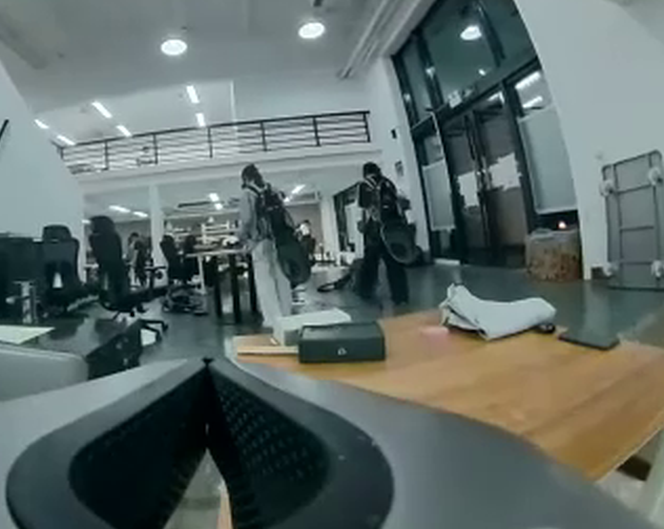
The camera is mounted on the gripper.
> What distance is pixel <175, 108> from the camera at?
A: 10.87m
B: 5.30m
B
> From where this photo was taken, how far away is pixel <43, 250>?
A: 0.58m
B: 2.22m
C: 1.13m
B
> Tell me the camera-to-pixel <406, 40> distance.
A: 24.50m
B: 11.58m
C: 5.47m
C
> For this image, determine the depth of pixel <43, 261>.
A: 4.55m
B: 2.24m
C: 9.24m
B
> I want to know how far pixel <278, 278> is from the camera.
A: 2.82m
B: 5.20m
A
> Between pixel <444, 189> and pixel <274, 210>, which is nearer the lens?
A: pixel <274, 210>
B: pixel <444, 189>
A
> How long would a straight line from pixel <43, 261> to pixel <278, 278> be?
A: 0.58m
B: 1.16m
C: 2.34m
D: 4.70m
C
